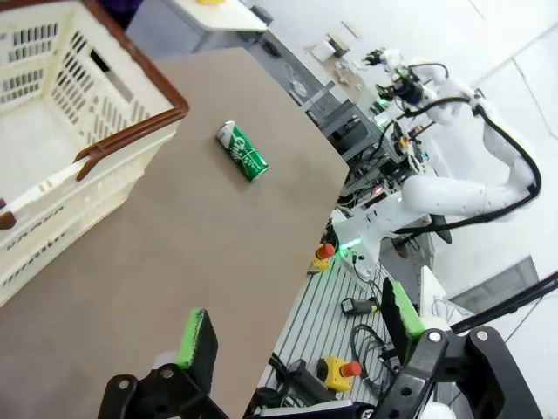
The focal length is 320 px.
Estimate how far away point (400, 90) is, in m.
0.93
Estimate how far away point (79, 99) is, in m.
0.37
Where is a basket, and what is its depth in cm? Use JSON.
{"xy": [132, 130], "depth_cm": 25.5}
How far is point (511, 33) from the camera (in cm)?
276.5
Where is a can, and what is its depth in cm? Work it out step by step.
Pixel: (241, 149)
Edge pixels: (222, 126), (260, 174)
Apparent size = √((260 - 222)² + (174 - 126)²) = 61 px
True size ≈ 13.1 cm
Depth = focal length × true size / apparent size = 320 × 13.1 / 61 = 68.7 cm
